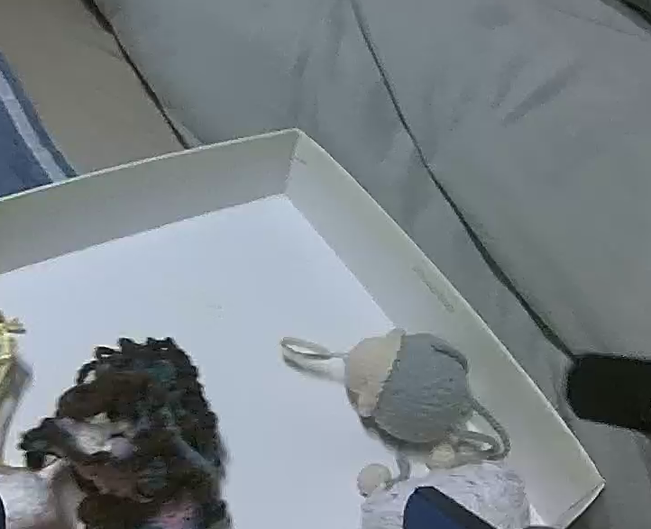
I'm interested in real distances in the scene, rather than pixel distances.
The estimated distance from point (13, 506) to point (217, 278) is 18.4 cm.
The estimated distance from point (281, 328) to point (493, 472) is 13.7 cm.
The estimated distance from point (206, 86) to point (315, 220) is 12.6 cm.
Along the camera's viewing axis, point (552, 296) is 31.2 cm out.
